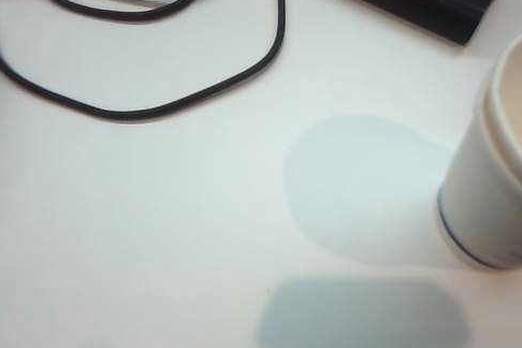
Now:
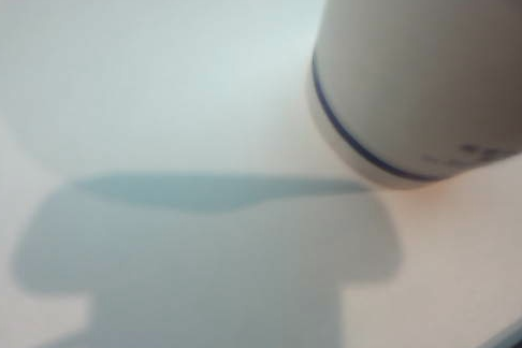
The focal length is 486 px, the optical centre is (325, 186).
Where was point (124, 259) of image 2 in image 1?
[335, 294]
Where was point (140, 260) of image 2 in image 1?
[341, 296]
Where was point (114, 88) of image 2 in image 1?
[339, 213]
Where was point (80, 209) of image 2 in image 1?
[319, 267]
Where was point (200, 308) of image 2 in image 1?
[366, 325]
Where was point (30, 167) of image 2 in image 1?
[301, 244]
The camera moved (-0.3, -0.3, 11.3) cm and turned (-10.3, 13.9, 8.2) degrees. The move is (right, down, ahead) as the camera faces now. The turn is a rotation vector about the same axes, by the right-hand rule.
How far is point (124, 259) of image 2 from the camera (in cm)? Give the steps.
Same point in image 1: (335, 294)
Lens distortion: small
Corrected for the turn = (335, 294) rotated by (10.3, -13.9, -8.2) degrees = (226, 212)
Disparity in x = 226 - 124 = 102 px
Pixels from centre = 226 - 325 = -99 px
Depth = (focal length * move right - pixels from centre * move ahead) / disparity = (486 * (-0.3) - (-99) * 11.3) / 102 = (-145.8 - (-1118.7)) / 102 = 972.9 / 102 = 9.5 cm
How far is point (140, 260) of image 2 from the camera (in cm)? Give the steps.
Same point in image 1: (341, 296)
Lens distortion: small
Corrected for the turn = (341, 296) rotated by (10.3, -13.9, -8.2) degrees = (232, 213)
Disparity in x = 232 - 140 = 92 px
Pixels from centre = 232 - 325 = -93 px
Depth = (focal length * move right - pixels from centre * move ahead) / disparity = (486 * (-0.3) - (-93) * 11.3) / 92 = (-145.8 - (-1050.9)) / 92 = 905.1 / 92 = 9.8 cm
